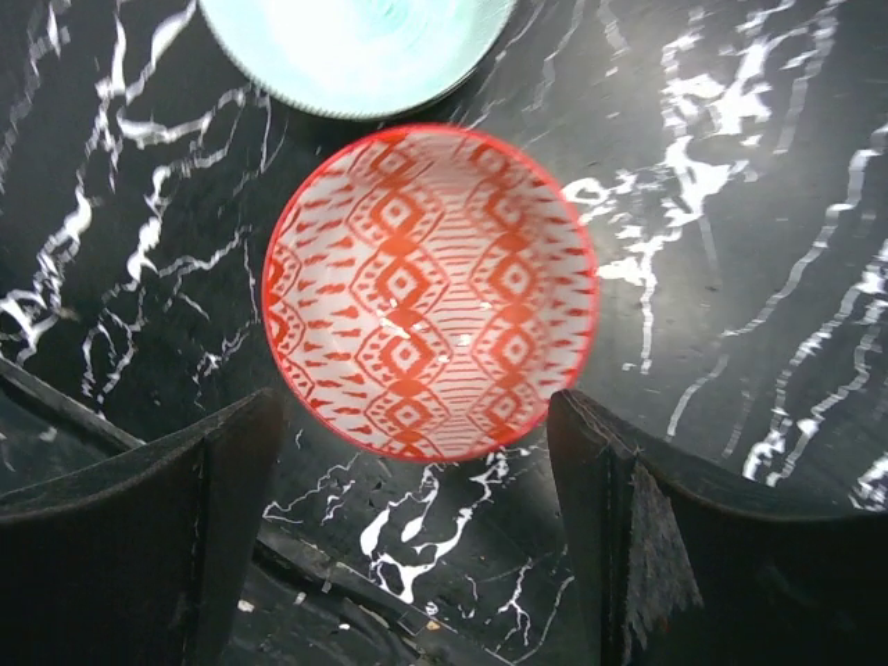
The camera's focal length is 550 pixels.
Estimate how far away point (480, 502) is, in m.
0.258
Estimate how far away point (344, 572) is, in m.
0.266
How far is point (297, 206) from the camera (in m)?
0.186
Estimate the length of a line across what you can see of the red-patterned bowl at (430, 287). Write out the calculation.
True size ≈ 11.6 cm
Opposite edges: (312, 411), (548, 175)
Size in pixels = √((548 - 312)² + (411 - 175)²) = 334 px
